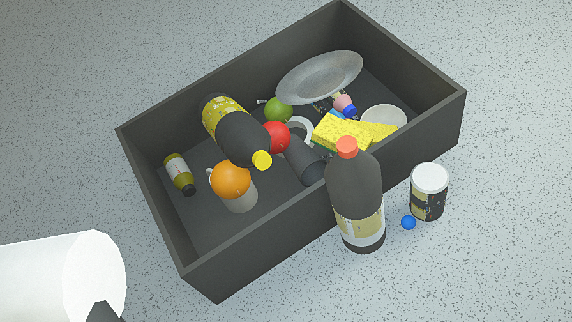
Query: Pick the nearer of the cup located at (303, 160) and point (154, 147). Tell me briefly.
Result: The closer one is the cup located at (303, 160).
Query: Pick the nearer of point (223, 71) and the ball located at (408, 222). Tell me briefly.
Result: The closer one is the ball located at (408, 222).
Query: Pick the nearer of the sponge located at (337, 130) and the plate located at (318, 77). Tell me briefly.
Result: The closer one is the sponge.
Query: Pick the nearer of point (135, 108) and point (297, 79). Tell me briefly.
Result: The closer one is point (297, 79).
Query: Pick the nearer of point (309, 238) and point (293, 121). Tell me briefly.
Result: The closer one is point (309, 238).
